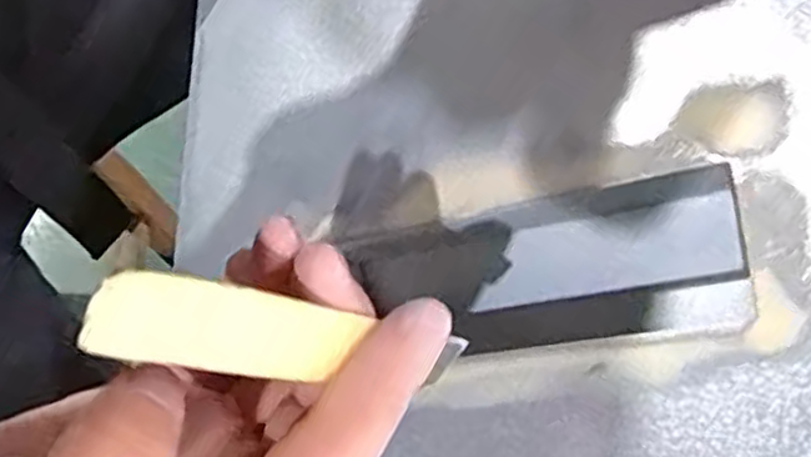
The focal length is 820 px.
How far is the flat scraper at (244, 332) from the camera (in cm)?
20.6
